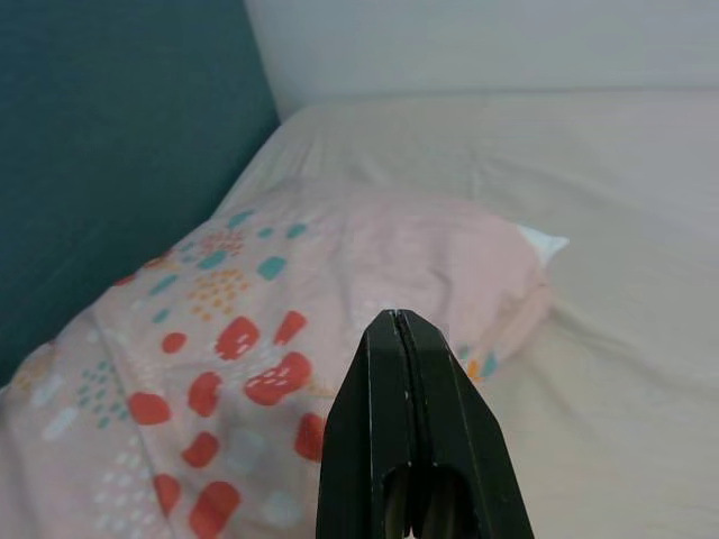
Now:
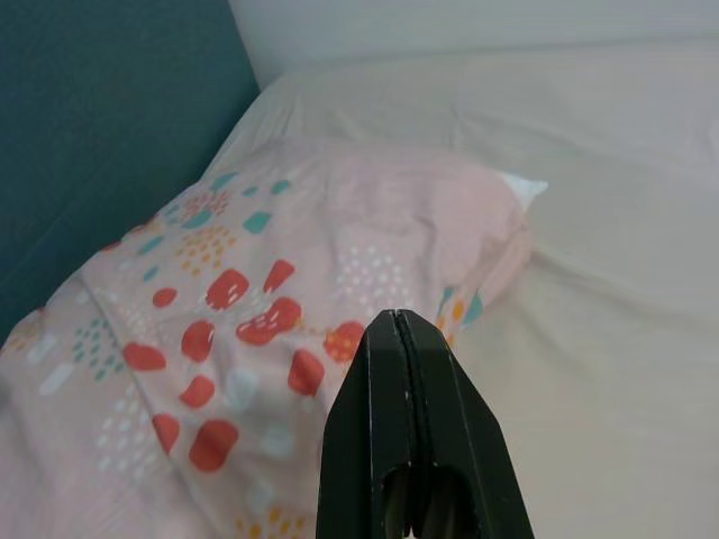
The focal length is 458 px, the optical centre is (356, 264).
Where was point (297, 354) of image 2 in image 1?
[305, 415]
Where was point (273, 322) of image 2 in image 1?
[282, 379]
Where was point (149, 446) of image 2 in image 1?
[149, 506]
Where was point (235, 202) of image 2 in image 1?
[250, 244]
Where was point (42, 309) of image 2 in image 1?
[52, 342]
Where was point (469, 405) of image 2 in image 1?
on the gripper
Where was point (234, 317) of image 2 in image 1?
[242, 370]
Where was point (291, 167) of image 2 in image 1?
[308, 210]
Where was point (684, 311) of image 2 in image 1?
[709, 381]
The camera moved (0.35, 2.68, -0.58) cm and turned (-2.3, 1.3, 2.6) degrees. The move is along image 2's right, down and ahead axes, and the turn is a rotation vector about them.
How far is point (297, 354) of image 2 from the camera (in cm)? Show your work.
In image 1: (305, 415)
Lens distortion: small
With the camera's turn undone = (305, 415) rotated by (2.3, -1.3, -2.6) degrees = (302, 398)
Shift in y = 398 - 354 = 44 px
Pixels from centre = 398 - 264 = 134 px
Depth = (focal length · move down - pixels from centre · move ahead) / shift = (458 · 2.68 - 134 · (-0.58)) / 44 = (1227.44 - (-77.72)) / 44 = 1305.16 / 44 = 29.7 cm
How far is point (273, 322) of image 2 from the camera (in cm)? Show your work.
In image 1: (282, 379)
Lens distortion: small
With the camera's turn undone = (282, 379) rotated by (2.3, -1.3, -2.6) degrees = (277, 363)
Shift in y = 363 - 322 = 41 px
Pixels from centre = 363 - 264 = 99 px
Depth = (focal length · move down - pixels from centre · move ahead) / shift = (458 · 2.68 - 99 · (-0.58)) / 41 = (1227.44 - (-57.42)) / 41 = 1284.86 / 41 = 31.3 cm
